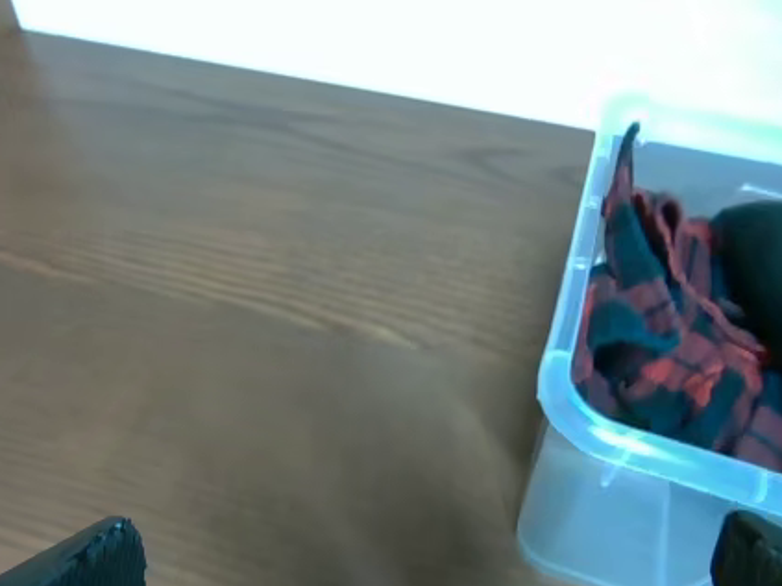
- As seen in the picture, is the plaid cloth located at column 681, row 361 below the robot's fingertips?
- No.
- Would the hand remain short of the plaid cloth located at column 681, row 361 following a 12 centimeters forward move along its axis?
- Yes.
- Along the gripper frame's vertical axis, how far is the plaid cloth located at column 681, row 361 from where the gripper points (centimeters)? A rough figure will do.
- It's 5 centimeters down in the gripper's frame.
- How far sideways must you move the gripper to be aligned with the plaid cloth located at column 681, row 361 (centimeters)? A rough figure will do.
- Should be 11 centimeters right.
